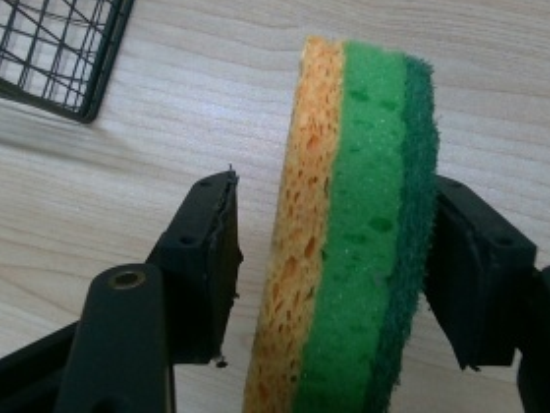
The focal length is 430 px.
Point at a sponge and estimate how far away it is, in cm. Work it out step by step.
Position in the image: (356, 201)
Edge pixels: (275, 221), (426, 247)
Size in pixels = √((426 - 275)² + (247 - 221)²) = 153 px
True size ≈ 2.5 cm
Distance from the camera = focal length · true size / size in pixels = 430 · 2.5 / 153 = 7.0 cm
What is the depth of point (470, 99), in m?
0.173
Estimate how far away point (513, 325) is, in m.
0.073
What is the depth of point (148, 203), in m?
0.175
